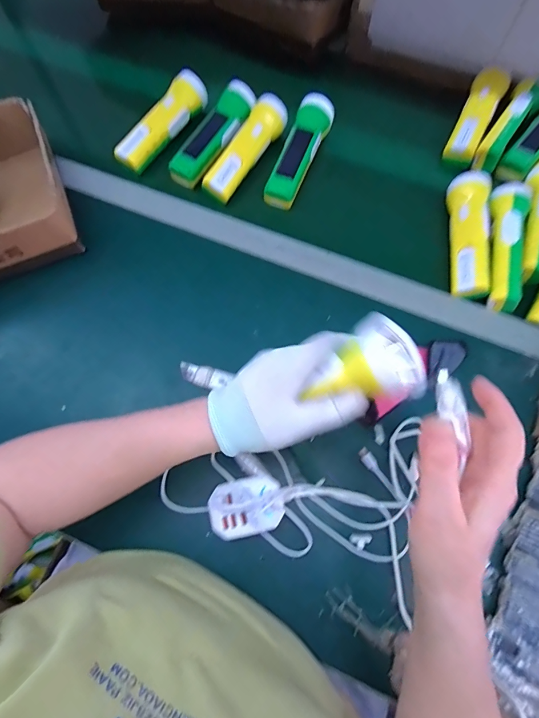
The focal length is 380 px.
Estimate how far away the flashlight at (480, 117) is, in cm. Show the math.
Endpoints: (498, 68), (451, 163)
True size ≈ 16.2 cm
Apparent size = √((498 − 451)² + (163 − 68)²) = 106 px
Distance = focal length × true size ÷ apparent size = 380 × 16.2 ÷ 106 = 58.1 cm
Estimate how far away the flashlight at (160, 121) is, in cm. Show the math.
Endpoints: (201, 80), (121, 163)
True size ≈ 17.0 cm
Apparent size = √((201 − 121)² + (163 − 80)²) = 115 px
Distance = focal length × true size ÷ apparent size = 380 × 17.0 ÷ 115 = 56.2 cm
